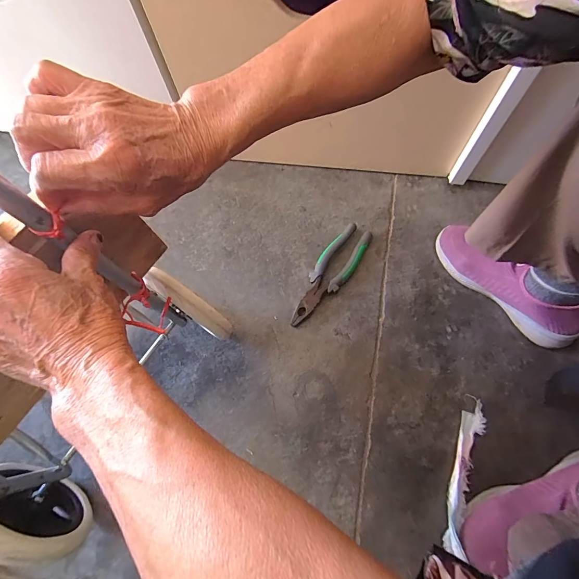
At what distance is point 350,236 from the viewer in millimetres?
572

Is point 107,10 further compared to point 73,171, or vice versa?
point 107,10

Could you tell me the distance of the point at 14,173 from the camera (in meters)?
0.653

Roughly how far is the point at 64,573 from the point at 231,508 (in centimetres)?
49.3

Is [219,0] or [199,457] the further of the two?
[219,0]

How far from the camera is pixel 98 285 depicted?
0.213 m

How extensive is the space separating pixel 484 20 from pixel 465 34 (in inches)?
0.62

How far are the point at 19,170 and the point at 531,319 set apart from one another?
983 millimetres

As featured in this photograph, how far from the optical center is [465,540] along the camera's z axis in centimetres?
38.9

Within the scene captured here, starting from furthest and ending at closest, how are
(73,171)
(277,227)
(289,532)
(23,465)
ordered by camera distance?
1. (277,227)
2. (23,465)
3. (73,171)
4. (289,532)

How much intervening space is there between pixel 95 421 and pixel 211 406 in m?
0.343

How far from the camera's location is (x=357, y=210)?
59.4 cm

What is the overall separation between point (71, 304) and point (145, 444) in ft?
0.322

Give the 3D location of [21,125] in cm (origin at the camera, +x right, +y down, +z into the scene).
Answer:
(-15.0, -9.2, 17.8)

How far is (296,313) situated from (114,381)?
1.191ft

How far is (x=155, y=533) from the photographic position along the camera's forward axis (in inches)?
4.92

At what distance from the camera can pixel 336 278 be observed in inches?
21.17

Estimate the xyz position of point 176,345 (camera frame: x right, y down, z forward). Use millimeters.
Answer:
(-186, 92, 521)

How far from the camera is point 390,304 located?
52.8 centimetres

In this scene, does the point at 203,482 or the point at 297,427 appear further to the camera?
the point at 297,427

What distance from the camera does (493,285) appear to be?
482 millimetres

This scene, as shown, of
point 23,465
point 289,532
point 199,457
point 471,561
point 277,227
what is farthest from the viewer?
point 277,227

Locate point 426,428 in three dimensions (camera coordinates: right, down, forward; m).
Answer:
(0.198, 0.201, 0.461)
